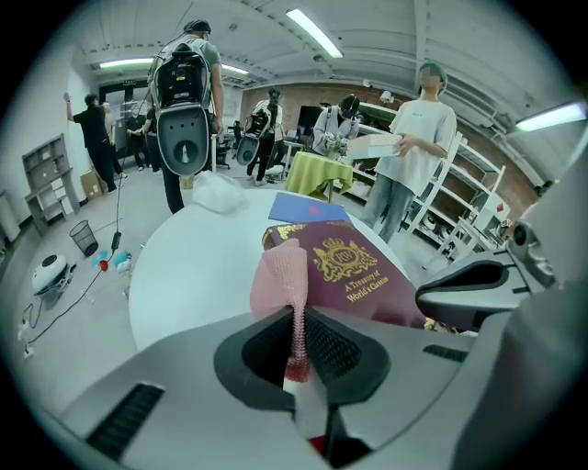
- dist the pink cloth seen at (281, 274) to the point at (424, 198)? Roughly is fine. Reply in plain English.
- Close to 3234 mm.
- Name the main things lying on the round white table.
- Maroon book, blue flat item, clear plastic bag, pink mesh
- Report the depth value at the pink cloth seen at (281, 274). Roughly is fine. Reply in plain English.
- Maybe 111 mm.
- So how far is the point at (202, 208) from the point at (414, 317)? Roughly is fine. Reply in plain English.
- Approximately 402 mm.
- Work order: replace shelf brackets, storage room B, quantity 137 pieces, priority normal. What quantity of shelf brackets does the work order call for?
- 137 pieces
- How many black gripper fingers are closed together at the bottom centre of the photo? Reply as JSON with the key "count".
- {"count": 2}
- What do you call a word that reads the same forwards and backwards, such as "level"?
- A palindrome
- Compute the depth of the point at (202, 208) in camera coordinates. Roughly is fine. Reply in plain English.
- 263 mm, roughly.
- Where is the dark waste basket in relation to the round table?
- The dark waste basket is on the floor to the left of the round table.
